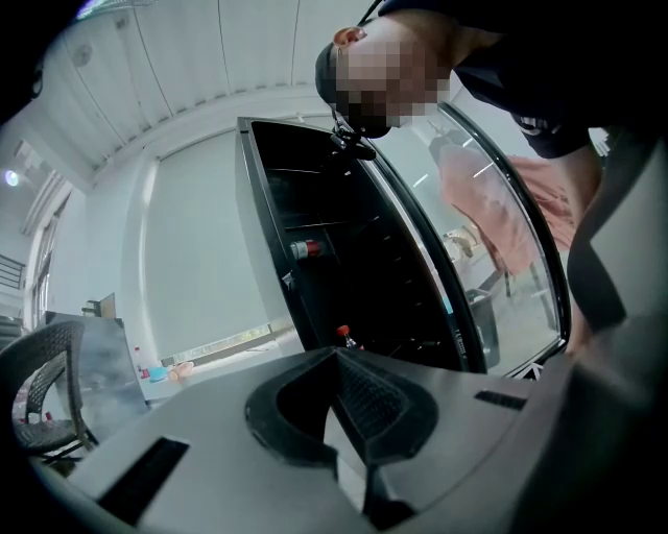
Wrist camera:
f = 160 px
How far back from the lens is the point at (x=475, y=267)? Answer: Approx. 99cm
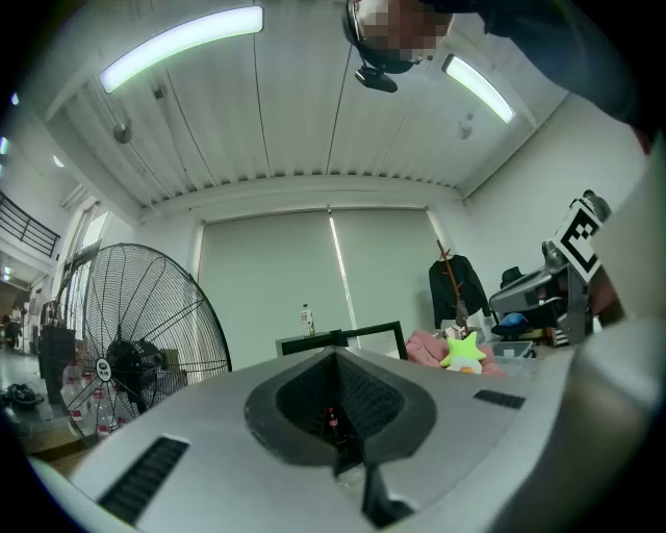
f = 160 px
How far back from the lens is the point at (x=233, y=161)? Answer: Approx. 152cm
